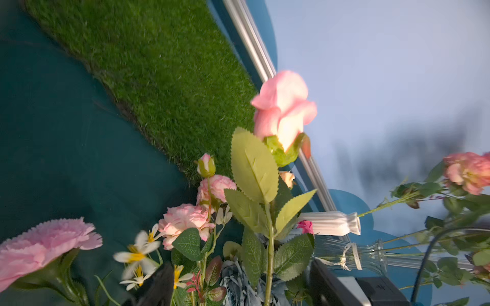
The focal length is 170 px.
[INFO] Euclidean distance to the frilly pale pink carnation at (41, 237) from fingertips: 163 millimeters
[INFO] the pink rosebud at (184, 217) left or right of hand: left
[INFO] hand lateral shift for the white ribbed vase at (334, 223): right: 229 millimeters
[INFO] fingertip plane to the pink rosebud at (184, 217): 110 millimeters
